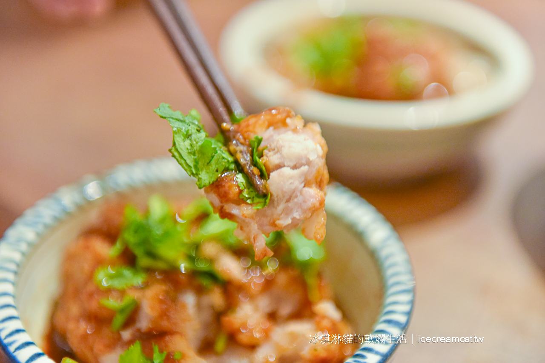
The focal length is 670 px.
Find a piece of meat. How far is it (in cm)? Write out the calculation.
Pixel: (282, 181)
Edges: (256, 259), (297, 116)
Size in the image = √((297 - 256)² + (259 - 116)²) = 149 px
Actual size ≈ 3.6 cm
Distance from the camera = focal length × actual size / size in the image = 670 × 3.6 / 149 = 16.2 cm
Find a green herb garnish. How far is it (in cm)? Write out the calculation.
Pixel: (205, 153)
Edges: (155, 109), (264, 206)
Size in the image = √((264 - 155)² + (206 - 109)²) = 146 px
Actual size ≈ 3.5 cm
Distance from the camera = focal length × actual size / size in the image = 670 × 3.5 / 146 = 16.1 cm
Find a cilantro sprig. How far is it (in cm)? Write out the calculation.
Pixel: (175, 237)
Edges: (122, 230), (239, 242)
Size in the image = √((239 - 122)² + (242 - 230)²) = 118 px
Actual size ≈ 3.4 cm
Distance from the camera = focal length × actual size / size in the image = 670 × 3.4 / 118 = 19.3 cm
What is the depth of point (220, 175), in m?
0.16
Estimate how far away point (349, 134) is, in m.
0.26
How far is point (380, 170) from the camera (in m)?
0.27
